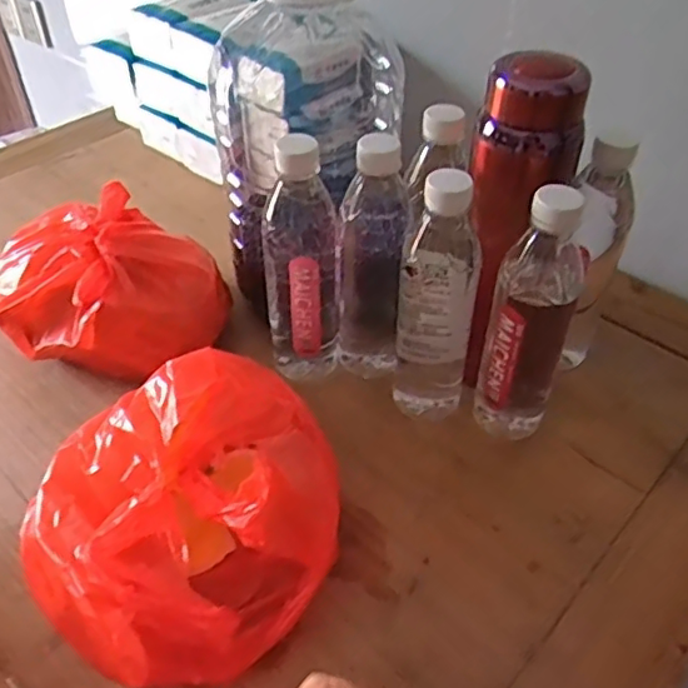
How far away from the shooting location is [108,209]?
653 millimetres

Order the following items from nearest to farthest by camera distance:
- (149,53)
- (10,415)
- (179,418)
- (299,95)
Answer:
(179,418) < (10,415) < (299,95) < (149,53)

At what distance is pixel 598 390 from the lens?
638 millimetres

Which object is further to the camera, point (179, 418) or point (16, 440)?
point (16, 440)

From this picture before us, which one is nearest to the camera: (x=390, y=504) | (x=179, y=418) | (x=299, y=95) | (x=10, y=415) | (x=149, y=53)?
(x=179, y=418)

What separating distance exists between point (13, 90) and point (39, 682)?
1.435 m

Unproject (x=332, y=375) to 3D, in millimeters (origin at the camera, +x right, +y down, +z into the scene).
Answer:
(-11, 30, 661)

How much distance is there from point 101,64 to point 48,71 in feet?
2.059

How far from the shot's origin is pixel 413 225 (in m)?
0.544

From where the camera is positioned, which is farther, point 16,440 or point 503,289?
point 16,440

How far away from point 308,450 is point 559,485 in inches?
8.41

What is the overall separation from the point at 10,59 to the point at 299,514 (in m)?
1.407

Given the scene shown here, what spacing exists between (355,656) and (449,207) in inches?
12.16

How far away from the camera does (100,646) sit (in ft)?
1.456

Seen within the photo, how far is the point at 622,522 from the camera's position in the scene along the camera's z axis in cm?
55.4

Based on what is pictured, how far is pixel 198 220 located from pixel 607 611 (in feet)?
1.913

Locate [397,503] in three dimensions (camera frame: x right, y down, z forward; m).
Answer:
(0.042, 0.126, 0.555)

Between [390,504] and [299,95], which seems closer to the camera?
[390,504]

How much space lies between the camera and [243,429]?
21.38 inches

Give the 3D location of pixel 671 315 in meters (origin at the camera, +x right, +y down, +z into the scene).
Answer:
(0.339, -0.029, 0.730)

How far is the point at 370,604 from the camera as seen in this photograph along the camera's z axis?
0.497 meters

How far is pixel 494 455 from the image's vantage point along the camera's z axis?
1.918ft

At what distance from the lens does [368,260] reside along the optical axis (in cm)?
56.1
